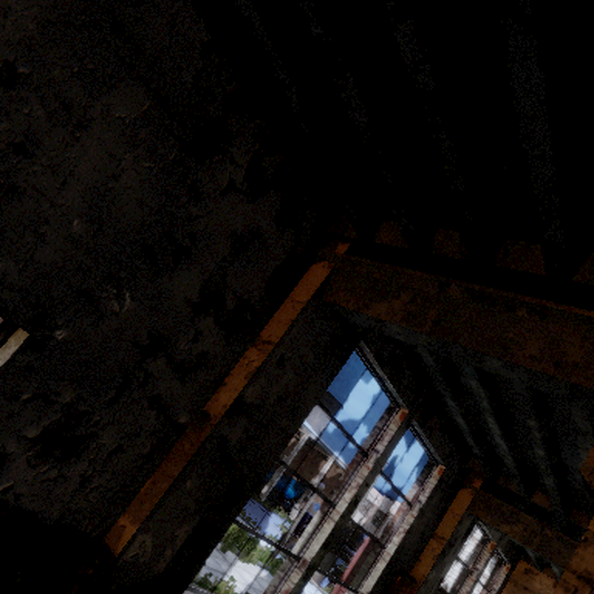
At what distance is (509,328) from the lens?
3.45 metres

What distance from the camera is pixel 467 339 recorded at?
3.61m

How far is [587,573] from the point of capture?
2390 mm

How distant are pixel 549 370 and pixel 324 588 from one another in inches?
812

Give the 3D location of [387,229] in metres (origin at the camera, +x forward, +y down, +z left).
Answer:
(4.30, -0.55, -0.73)

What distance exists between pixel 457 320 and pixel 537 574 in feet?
38.3

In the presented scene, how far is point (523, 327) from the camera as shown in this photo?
3.40 m

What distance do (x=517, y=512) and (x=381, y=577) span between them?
244 centimetres

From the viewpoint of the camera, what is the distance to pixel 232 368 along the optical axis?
431cm

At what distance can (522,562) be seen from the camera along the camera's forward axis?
12450 millimetres

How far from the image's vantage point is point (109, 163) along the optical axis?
3145 mm

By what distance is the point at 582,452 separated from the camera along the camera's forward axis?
207 inches

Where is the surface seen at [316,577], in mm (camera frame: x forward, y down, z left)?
(20717, 12143, -753)

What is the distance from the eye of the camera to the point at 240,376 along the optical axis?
166 inches

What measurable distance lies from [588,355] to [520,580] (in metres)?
11.8

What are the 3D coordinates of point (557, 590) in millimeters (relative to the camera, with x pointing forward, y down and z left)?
(2392, 1404, -1227)
